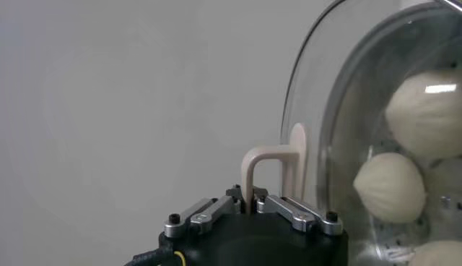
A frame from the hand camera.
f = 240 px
- the smooth cream-white baozi bun at x=387, y=183, width
(in m) Reply in plain English.
- Probably around 0.062 m.
